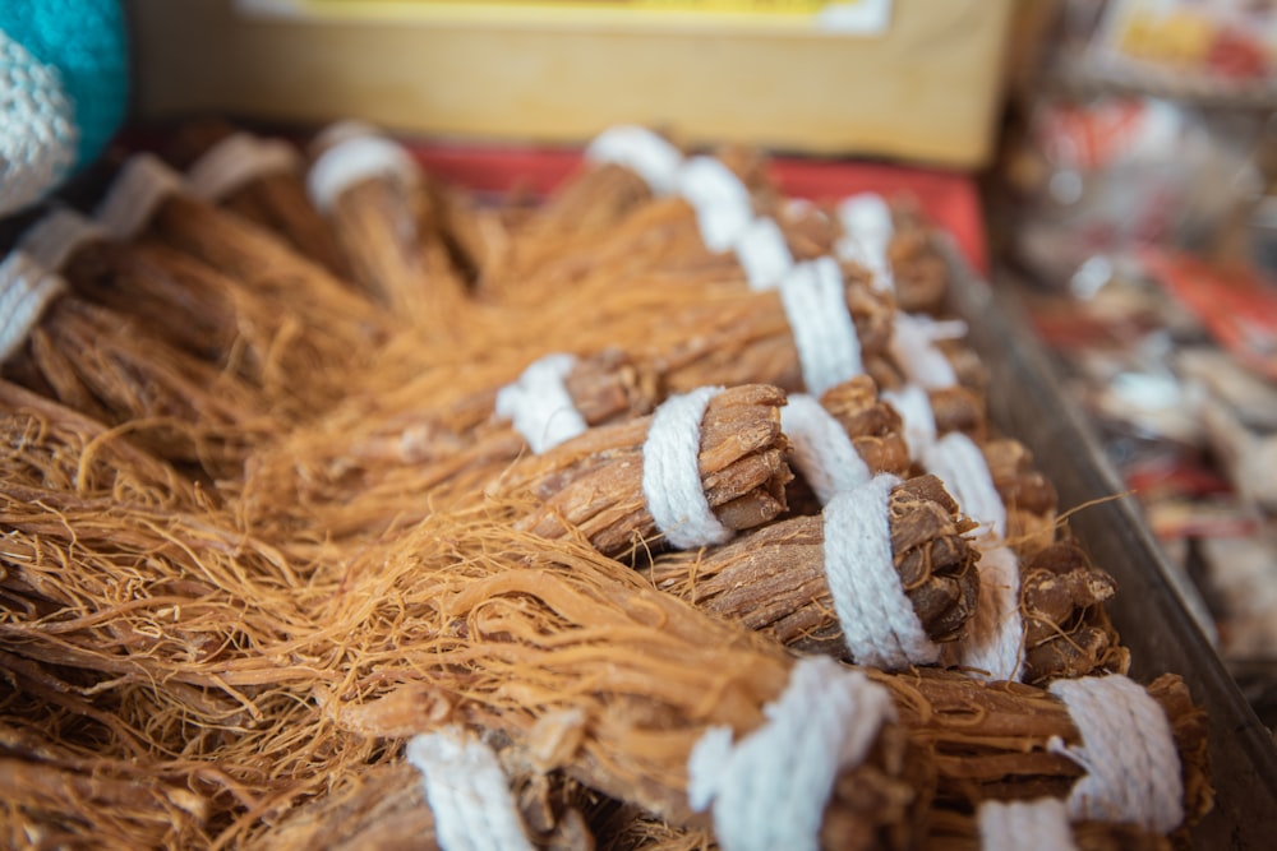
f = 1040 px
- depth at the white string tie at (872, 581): 0.202 m.
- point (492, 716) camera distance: 0.202 m.
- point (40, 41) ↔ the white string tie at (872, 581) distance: 0.231 m.
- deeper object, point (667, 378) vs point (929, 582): Point (667, 378).
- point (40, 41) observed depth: 0.250 m.
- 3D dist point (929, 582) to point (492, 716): 0.089 m.
